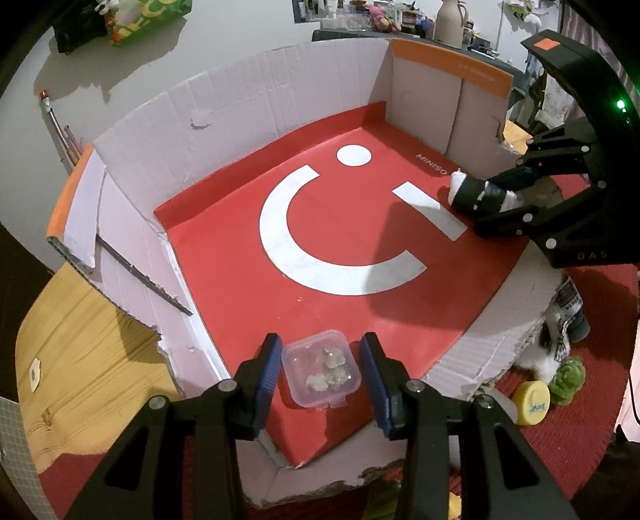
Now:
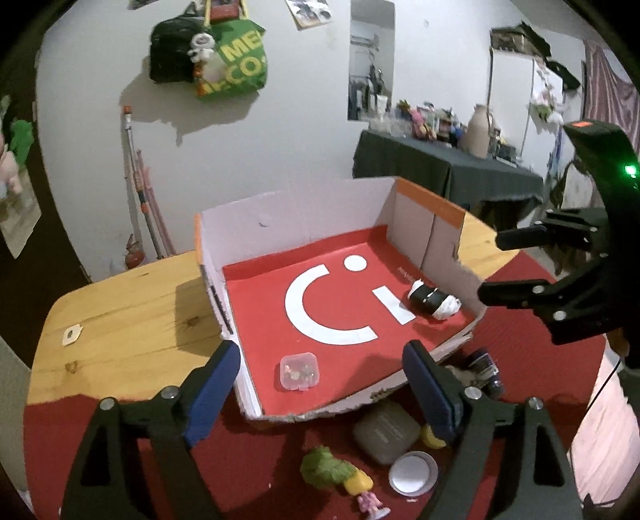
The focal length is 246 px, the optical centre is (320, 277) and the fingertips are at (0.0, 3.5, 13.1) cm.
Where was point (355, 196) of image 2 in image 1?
[334, 65]
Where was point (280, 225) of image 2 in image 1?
[226, 120]
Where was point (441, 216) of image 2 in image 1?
[473, 81]
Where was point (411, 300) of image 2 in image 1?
[456, 200]
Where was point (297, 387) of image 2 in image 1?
[326, 401]
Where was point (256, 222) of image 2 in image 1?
[188, 125]
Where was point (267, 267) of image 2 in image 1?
[223, 189]
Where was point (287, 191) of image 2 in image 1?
[227, 67]
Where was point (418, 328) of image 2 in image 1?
[477, 244]
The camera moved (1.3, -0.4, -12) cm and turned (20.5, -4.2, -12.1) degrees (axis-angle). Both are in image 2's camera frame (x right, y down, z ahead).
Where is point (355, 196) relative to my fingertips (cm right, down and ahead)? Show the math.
Match in image 1: (334, 65)
Lens distortion: too large to triangulate
Depth ≈ 33.3 cm
Right of the camera ≈ 4.9 cm
Down from the camera ≈ -11.5 cm
From the fingertips = (right, down, depth) - fingertips = (4.9, -11.5, 33.3) - (0.0, 3.5, 13.1) = (4.9, -15.0, 20.2) cm
If I closed now, would that point be between the fingertips? no
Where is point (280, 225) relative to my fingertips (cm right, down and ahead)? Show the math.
Match in image 1: (226, 120)
Lens distortion: too large to triangulate
Depth ≈ 31.2 cm
Right of the camera ≈ -5.2 cm
Down from the camera ≈ -6.8 cm
From the fingertips = (right, down, depth) - fingertips = (-5.2, -6.8, 31.2) - (0.0, 3.5, 13.1) = (-5.2, -10.3, 18.1) cm
If I closed now, would that point be between the fingertips? no
